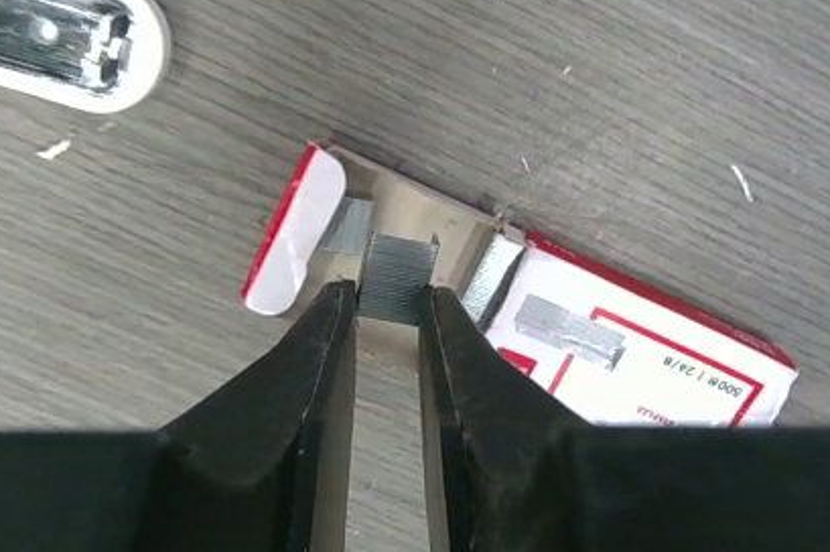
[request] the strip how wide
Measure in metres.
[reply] 0.012 meters
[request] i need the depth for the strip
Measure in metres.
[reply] 0.143 meters
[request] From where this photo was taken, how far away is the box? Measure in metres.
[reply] 0.174 meters
